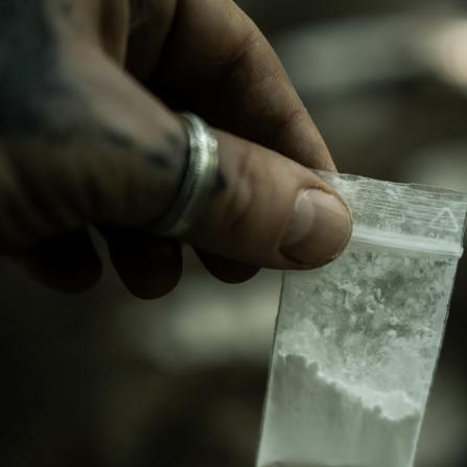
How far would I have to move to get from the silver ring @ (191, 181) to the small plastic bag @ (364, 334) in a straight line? 50mm
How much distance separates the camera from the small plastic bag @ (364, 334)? 240mm
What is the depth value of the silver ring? 217mm
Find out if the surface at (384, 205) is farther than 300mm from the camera no
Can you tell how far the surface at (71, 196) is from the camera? 213mm
